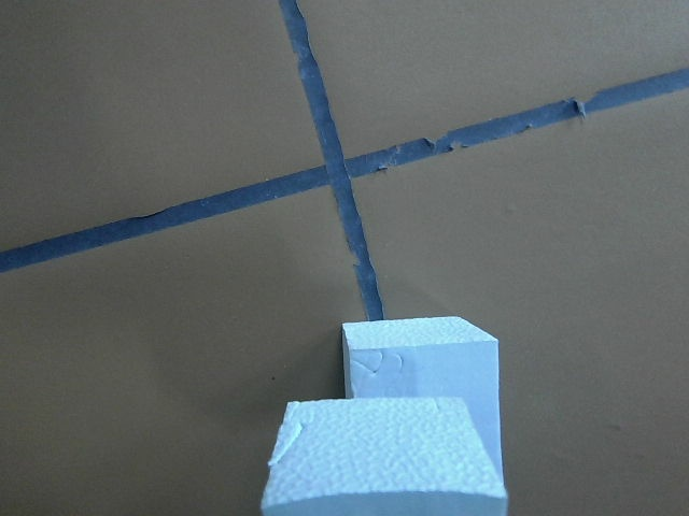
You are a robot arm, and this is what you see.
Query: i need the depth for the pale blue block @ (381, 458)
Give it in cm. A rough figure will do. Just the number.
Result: 12
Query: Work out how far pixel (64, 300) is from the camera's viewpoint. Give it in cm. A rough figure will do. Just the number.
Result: 25
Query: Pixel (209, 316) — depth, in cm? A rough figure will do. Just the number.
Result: 25
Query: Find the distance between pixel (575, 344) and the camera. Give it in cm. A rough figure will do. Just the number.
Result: 26
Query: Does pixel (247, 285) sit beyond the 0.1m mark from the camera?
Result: yep
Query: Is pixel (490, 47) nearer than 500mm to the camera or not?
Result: yep
